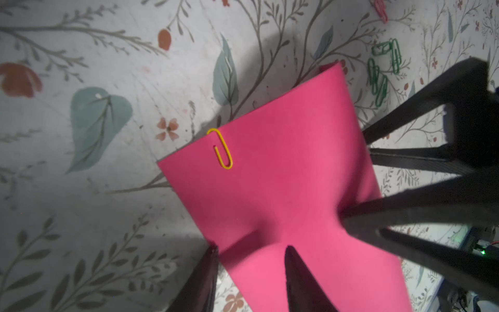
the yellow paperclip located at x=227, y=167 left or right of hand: Left
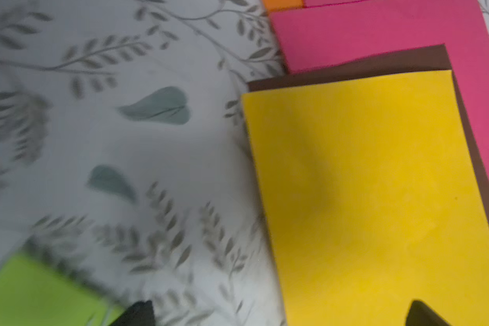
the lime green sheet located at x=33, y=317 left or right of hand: Left
